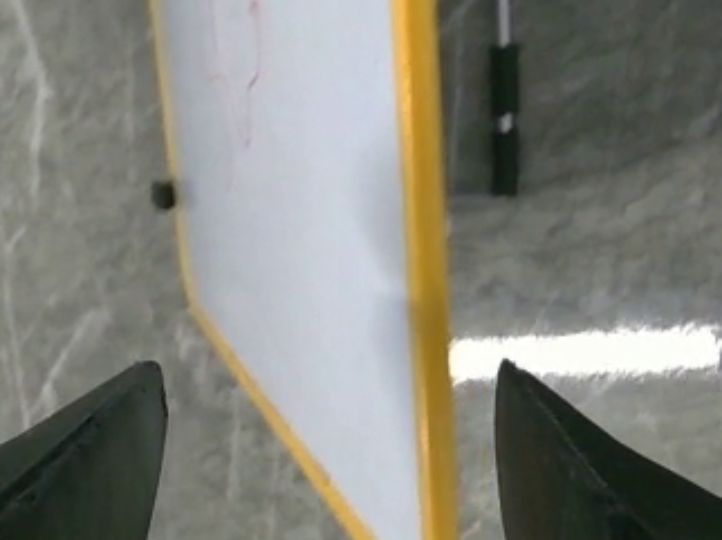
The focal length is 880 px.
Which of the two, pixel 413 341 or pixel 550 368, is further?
pixel 550 368

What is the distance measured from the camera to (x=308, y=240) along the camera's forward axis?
0.213 meters

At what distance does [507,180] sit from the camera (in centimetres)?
34.8

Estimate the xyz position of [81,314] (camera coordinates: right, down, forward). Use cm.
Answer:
(-16.4, 2.6, 51.5)

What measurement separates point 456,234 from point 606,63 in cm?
9.2

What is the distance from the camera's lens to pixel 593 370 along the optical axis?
353 millimetres

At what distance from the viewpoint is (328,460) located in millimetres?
224

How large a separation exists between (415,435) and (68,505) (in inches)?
2.99

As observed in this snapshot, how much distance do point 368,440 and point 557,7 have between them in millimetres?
201

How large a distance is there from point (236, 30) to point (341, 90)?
3.67 inches

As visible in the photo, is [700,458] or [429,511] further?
[700,458]

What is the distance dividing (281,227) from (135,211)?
253mm

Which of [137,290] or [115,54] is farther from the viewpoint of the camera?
[137,290]

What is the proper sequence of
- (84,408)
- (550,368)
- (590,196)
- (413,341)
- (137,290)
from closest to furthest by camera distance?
(84,408) < (413,341) < (590,196) < (550,368) < (137,290)

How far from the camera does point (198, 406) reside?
1.584ft

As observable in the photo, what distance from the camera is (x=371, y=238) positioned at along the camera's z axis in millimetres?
169

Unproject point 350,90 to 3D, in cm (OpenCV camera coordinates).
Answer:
(-0.2, -3.4, 16.8)

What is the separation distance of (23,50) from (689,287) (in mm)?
367

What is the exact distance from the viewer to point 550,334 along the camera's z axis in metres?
0.359

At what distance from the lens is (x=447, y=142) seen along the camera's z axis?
360 mm

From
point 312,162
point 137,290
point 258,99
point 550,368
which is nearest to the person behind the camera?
point 312,162

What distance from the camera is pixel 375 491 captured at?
189 millimetres

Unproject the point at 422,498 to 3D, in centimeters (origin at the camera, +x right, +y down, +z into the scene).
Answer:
(1.1, 4.3, 16.4)
